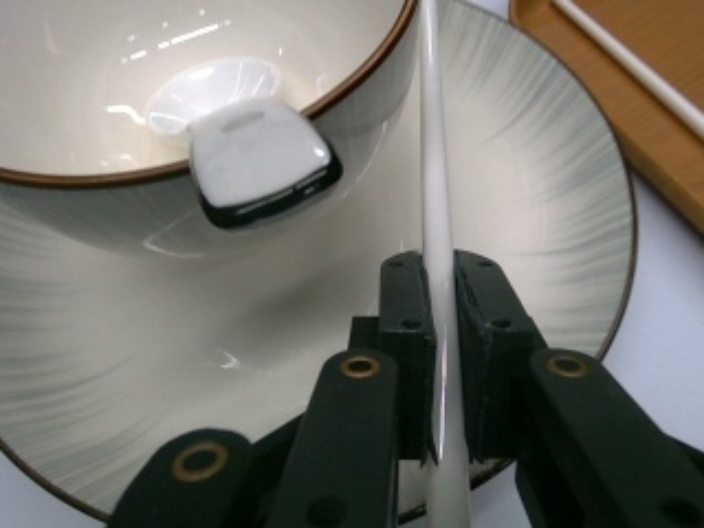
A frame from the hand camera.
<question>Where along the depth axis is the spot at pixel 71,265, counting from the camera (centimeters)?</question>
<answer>14.8</answer>
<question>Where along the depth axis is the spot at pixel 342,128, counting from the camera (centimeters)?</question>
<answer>9.0</answer>
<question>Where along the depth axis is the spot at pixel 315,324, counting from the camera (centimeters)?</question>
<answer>13.6</answer>
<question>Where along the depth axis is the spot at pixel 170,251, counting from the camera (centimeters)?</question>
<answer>10.6</answer>
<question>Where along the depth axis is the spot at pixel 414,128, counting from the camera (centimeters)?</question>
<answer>16.6</answer>
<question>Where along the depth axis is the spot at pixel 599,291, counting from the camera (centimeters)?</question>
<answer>11.2</answer>
